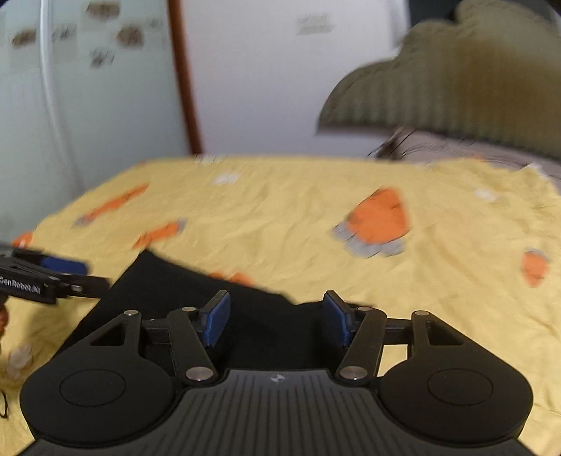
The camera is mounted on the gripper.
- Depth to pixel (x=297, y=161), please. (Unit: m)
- Its depth is about 0.590m.
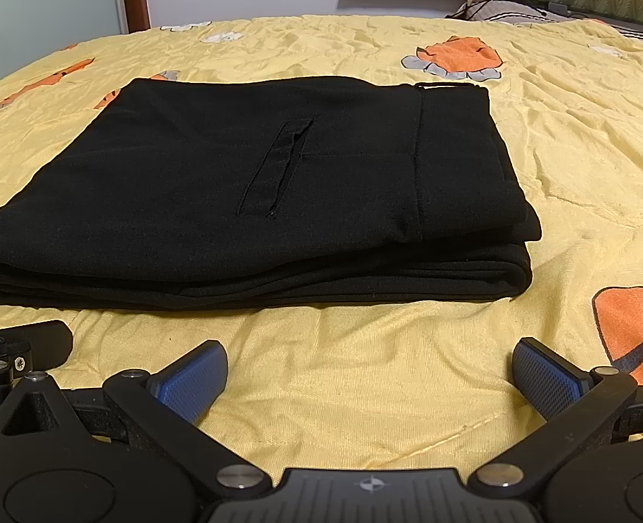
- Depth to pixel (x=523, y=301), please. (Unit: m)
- Its depth is about 0.157m.
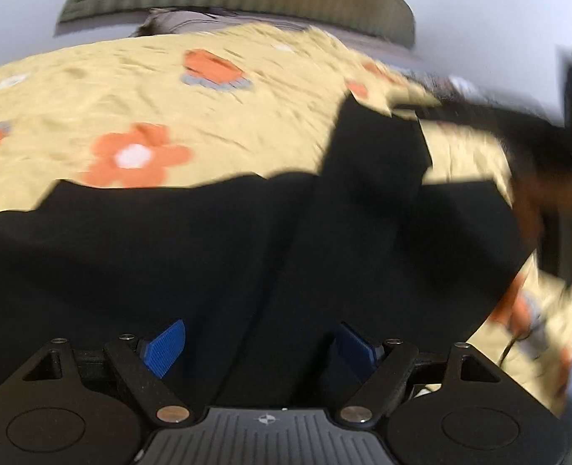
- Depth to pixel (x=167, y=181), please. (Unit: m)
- Its depth is about 0.230m.
